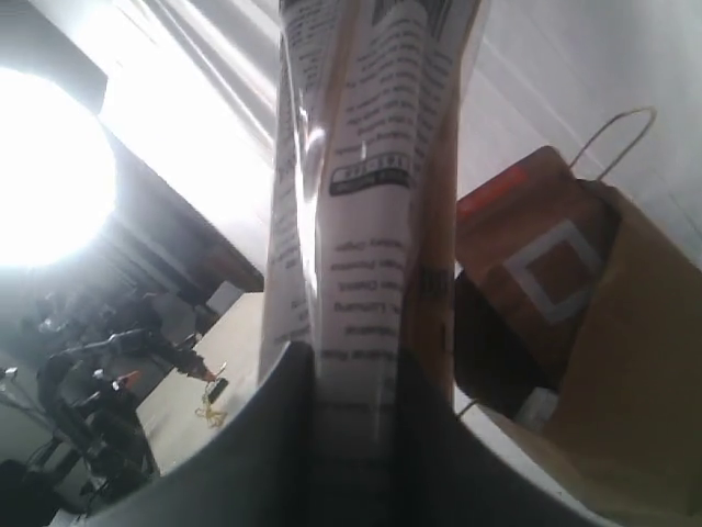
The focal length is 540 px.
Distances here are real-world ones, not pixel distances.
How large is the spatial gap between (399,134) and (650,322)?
1.012 ft

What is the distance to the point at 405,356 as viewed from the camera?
110 millimetres

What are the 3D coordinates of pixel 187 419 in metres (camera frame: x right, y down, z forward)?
(-0.543, 0.598, 1.817)

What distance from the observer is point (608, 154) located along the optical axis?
26.82 inches

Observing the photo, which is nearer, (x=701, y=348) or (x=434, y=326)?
(x=434, y=326)

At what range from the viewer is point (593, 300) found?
351 millimetres

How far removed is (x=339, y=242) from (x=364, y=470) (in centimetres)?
4.2

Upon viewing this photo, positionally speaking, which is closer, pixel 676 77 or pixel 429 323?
pixel 429 323

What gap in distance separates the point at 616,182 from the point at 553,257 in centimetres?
30.4

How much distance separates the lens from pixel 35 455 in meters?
2.329

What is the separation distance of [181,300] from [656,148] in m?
3.620

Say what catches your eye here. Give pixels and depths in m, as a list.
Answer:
- bag (592, 363): 0.331 m

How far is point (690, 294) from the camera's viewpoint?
1.184ft

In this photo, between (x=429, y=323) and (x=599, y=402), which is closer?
(x=429, y=323)

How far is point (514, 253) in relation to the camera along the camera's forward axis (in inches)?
18.67

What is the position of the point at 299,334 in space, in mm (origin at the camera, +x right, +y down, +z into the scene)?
(-10, 20, 114)

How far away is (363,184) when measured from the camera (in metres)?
0.107

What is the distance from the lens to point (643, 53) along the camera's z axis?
1.817 feet
